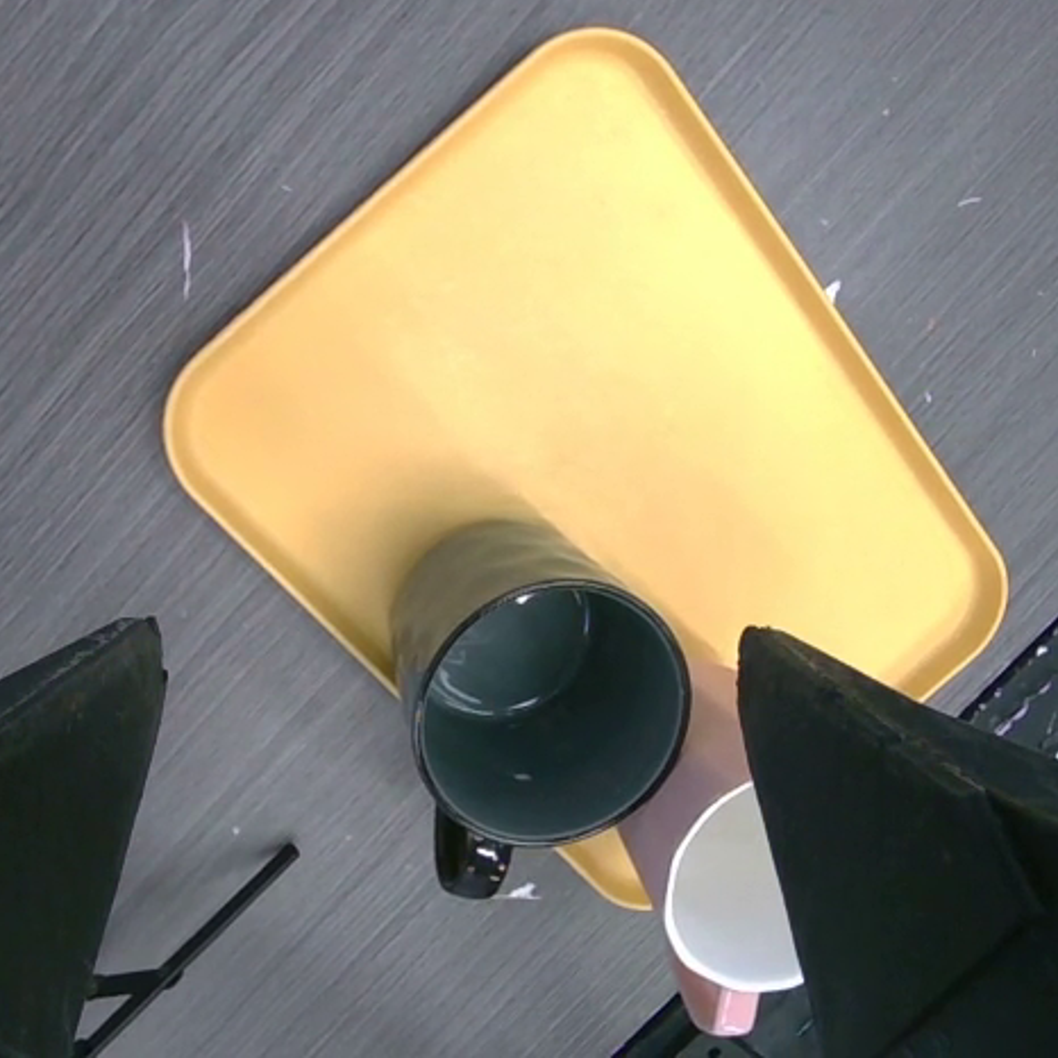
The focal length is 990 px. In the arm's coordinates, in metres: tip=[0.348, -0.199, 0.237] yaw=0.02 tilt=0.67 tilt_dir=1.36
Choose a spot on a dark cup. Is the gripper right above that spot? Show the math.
Dark cup: pixel (539, 659)
Spot straight below the gripper: (349, 435)
Error right in the picture ≈ 0.070 m
Error up in the picture ≈ -0.089 m
Picture right, in the arm's axes = (cos(yaw), sin(yaw)) = (cos(0.02), sin(0.02)) = (1.000, 0.020)
Picture up, in the arm's axes = (-sin(yaw), cos(yaw)) = (-0.020, 1.000)
Move = error right × picture right + error up × picture up = 0.070 × (1.000, 0.020) + (-0.089) × (-0.020, 1.000) = (0.072, -0.088) m
Goal = tip + move = (0.348, -0.199) + (0.072, -0.088) = (0.420, -0.287) m
Distance to move = √(0.072² + (-0.088)²) = 0.114 m
Lined up (within 0.02 m)? 0.114 ≥ 0.02, so no
